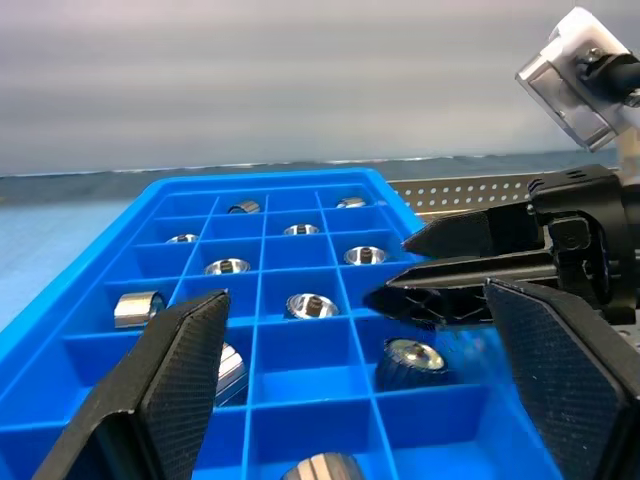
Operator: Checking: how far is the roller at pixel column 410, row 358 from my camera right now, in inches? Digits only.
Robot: 7.2
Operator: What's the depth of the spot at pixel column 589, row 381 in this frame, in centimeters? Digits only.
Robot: 6.5
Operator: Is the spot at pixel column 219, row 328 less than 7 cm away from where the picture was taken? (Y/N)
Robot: N
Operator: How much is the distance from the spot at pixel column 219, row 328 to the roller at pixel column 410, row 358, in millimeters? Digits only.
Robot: 114
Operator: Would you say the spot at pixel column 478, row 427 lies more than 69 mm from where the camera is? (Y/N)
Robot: Y
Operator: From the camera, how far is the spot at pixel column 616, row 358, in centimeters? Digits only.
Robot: 6.3
